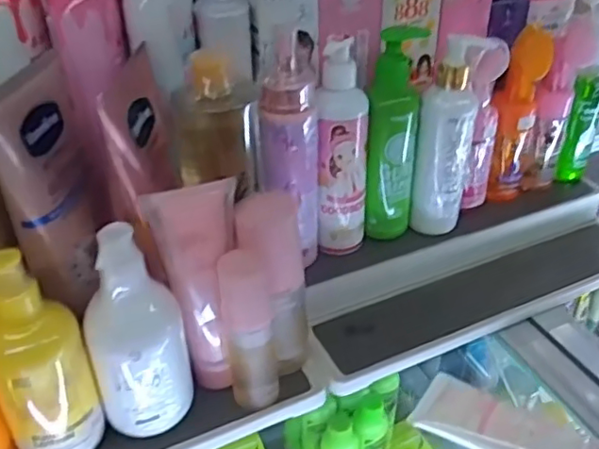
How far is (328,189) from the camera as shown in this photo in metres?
0.50

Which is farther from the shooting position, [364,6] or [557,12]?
[557,12]

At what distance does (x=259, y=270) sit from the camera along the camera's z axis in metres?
0.40

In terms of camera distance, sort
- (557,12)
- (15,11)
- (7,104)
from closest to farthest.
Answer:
(7,104) → (15,11) → (557,12)

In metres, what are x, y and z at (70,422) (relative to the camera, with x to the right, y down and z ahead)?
(-0.153, 0.132, 0.400)

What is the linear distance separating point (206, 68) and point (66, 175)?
11.6 centimetres

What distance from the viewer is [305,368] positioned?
466mm

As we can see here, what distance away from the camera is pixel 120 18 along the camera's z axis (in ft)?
1.37

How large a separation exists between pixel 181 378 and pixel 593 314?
66.8 centimetres

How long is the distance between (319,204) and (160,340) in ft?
0.61

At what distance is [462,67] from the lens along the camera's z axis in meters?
0.47

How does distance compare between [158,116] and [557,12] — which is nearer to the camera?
[158,116]

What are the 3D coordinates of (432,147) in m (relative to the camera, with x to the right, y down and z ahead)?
(0.117, -0.068, 0.510)

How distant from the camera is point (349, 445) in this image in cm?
51.7

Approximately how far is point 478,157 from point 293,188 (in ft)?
0.62

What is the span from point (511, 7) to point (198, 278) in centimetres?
39.9

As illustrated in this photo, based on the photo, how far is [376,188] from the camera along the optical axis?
52.1cm

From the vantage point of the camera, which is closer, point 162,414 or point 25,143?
point 25,143

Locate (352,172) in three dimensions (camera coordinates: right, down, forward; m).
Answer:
(0.044, -0.044, 0.486)

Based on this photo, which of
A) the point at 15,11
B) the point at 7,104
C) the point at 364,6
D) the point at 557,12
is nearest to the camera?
the point at 7,104

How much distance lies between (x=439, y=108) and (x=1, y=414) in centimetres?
39.3

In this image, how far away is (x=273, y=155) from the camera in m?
0.45

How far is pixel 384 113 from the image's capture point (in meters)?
0.49
